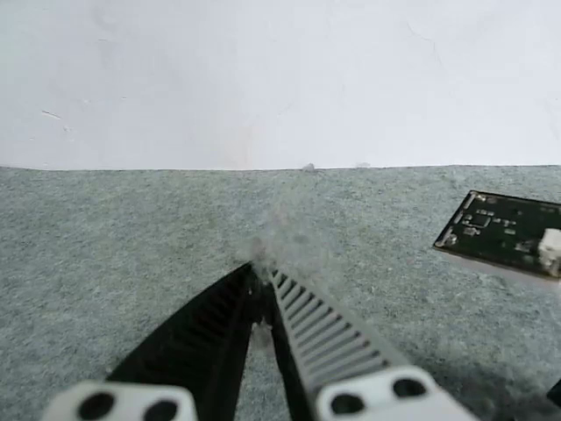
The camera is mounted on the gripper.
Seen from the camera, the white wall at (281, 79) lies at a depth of 41 cm.
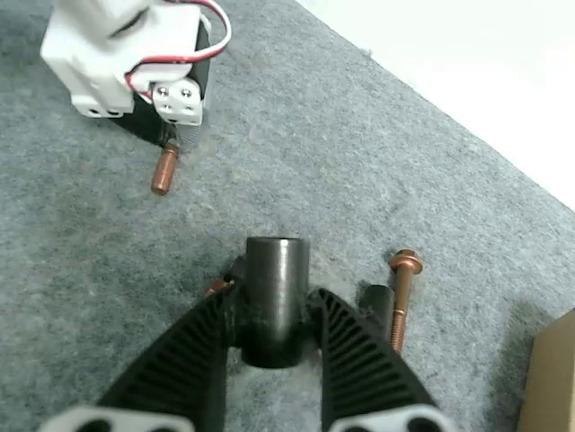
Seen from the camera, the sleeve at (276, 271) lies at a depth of 11 cm.
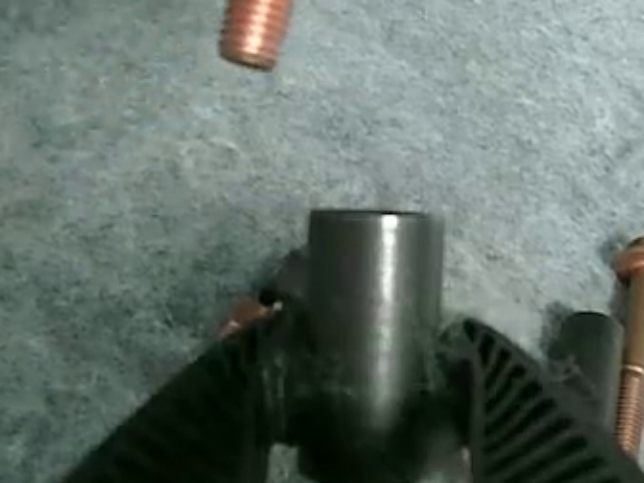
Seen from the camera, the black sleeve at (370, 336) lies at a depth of 12 cm.
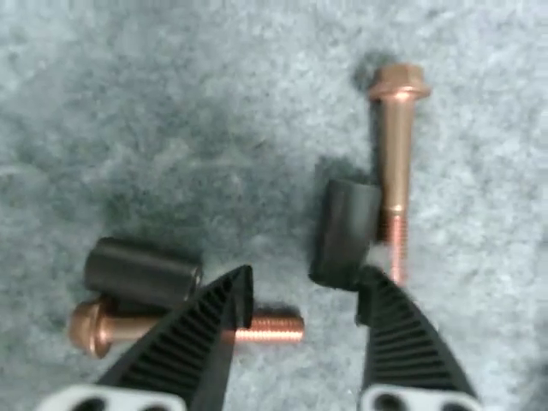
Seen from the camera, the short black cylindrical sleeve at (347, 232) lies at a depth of 12 cm.
